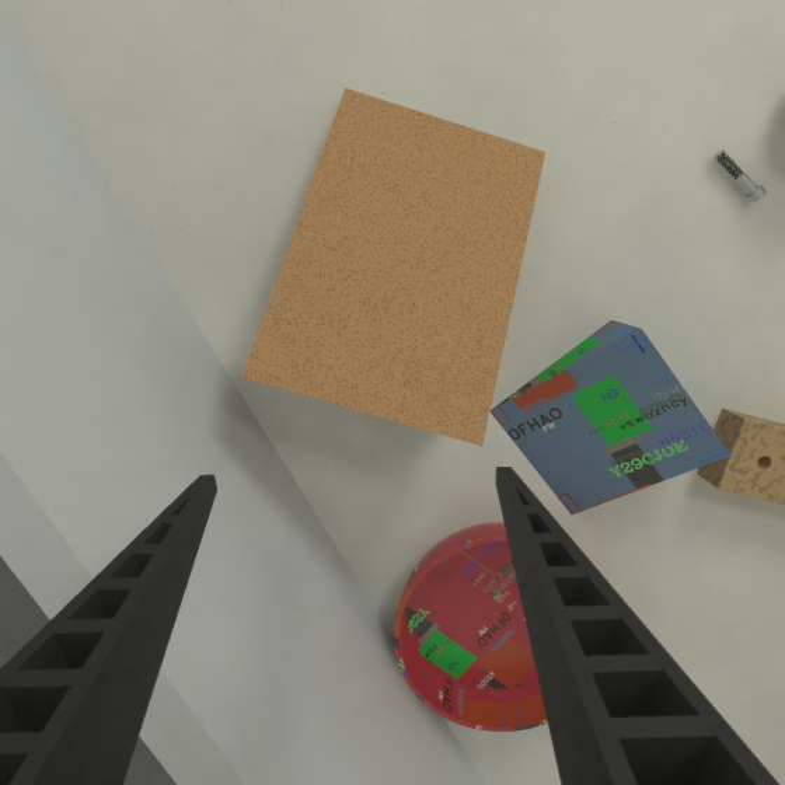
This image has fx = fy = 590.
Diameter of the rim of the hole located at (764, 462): 8 millimetres
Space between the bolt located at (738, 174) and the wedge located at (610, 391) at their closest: 97 millimetres
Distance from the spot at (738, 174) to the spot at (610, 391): 139 millimetres
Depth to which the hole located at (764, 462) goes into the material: 9 millimetres
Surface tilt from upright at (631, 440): 64 deg
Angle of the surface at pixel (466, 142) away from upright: 60 deg
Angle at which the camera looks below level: 77 deg
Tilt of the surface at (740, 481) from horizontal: 0 deg
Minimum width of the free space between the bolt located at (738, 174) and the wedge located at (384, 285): 93 millimetres
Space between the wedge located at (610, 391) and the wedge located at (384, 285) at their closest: 18 millimetres
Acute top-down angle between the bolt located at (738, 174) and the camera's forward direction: 50 deg
